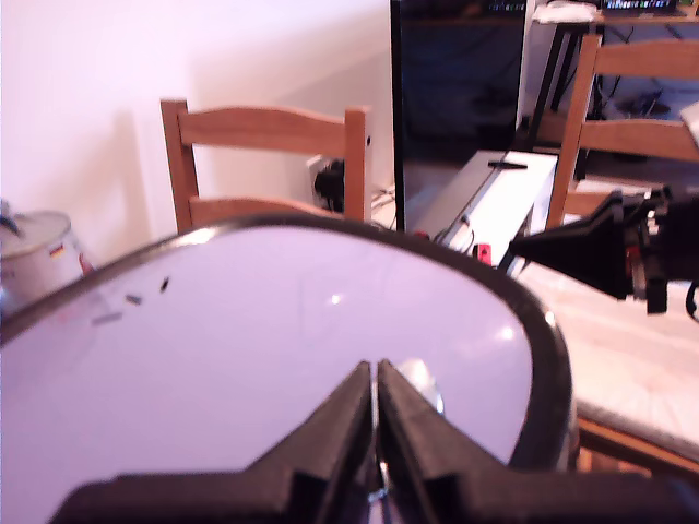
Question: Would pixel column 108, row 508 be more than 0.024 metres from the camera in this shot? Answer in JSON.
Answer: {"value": true}

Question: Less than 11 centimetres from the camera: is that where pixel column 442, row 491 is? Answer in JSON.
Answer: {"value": true}

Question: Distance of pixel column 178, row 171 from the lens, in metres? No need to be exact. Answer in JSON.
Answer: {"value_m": 0.75}

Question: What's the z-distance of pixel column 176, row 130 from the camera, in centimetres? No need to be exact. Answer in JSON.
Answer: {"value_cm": 73}

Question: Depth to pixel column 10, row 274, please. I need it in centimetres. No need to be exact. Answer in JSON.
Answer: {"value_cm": 44}

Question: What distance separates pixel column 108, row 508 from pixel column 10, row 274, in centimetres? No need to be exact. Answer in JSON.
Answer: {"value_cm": 48}

